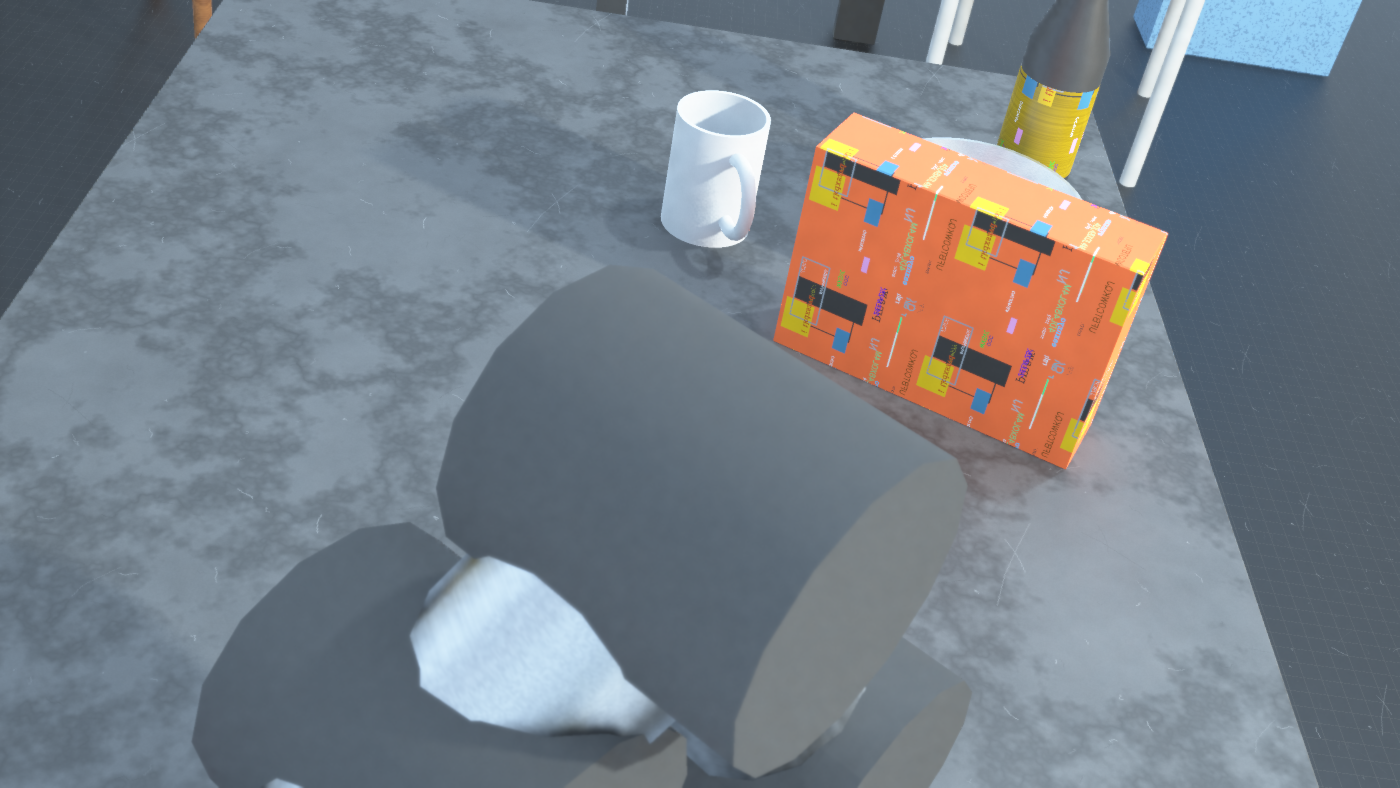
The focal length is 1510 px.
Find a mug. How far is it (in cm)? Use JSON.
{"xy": [714, 168], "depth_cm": 103.9}
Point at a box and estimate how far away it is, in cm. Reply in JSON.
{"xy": [963, 286], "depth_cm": 91.0}
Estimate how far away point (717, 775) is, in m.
0.509
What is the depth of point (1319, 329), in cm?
234.8
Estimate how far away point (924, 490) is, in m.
0.380
